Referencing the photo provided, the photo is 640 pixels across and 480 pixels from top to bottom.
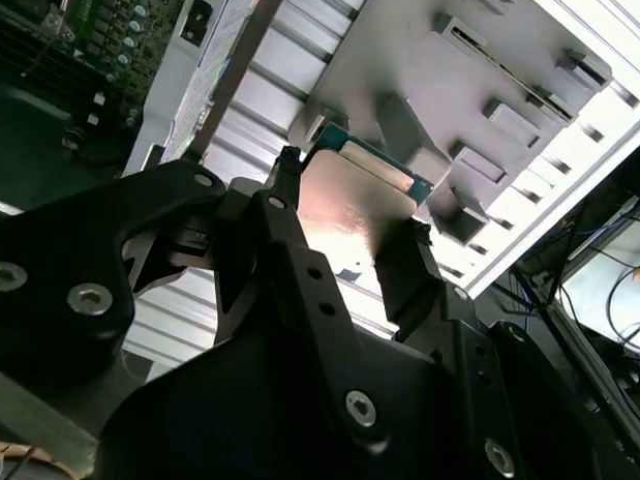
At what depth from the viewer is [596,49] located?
349mm

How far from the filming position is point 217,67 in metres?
0.285

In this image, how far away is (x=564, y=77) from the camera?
0.357 metres

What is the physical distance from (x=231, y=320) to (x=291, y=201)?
0.038m

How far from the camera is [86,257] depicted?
0.069 meters

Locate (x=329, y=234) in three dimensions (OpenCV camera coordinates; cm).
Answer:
(0.3, -0.2, 15.1)

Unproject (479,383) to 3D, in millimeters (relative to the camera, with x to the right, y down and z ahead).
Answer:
(32, 29, 82)

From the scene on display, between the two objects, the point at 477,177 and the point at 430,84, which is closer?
the point at 430,84

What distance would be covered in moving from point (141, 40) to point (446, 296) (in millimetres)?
327

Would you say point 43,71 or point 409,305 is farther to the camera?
point 43,71

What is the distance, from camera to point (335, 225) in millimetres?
148

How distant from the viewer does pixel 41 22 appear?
0.316m

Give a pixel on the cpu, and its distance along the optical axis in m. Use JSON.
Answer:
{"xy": [352, 201], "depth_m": 0.143}

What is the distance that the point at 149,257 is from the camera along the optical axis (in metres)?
0.101

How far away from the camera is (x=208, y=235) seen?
0.105m

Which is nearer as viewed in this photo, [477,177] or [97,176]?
[97,176]

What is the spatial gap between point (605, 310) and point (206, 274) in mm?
1557

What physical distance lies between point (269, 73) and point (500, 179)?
0.241 metres
